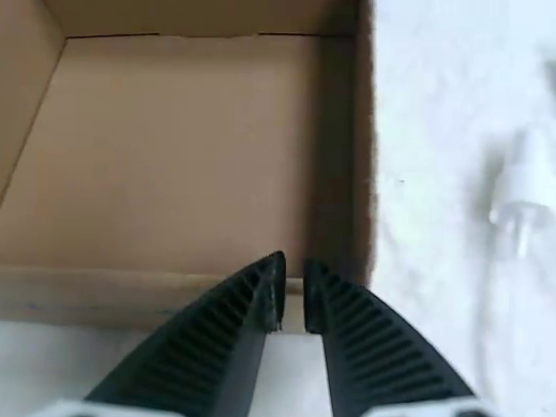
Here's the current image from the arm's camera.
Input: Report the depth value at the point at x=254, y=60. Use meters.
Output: approximately 0.26m
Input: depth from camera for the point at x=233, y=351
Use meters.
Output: approximately 0.10m
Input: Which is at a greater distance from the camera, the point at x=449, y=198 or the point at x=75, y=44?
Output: the point at x=75, y=44
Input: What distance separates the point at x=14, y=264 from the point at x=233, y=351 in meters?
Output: approximately 0.16m
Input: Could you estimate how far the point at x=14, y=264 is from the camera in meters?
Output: approximately 0.22m
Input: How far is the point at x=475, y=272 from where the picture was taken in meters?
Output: approximately 0.19m
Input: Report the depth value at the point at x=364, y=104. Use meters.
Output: approximately 0.20m
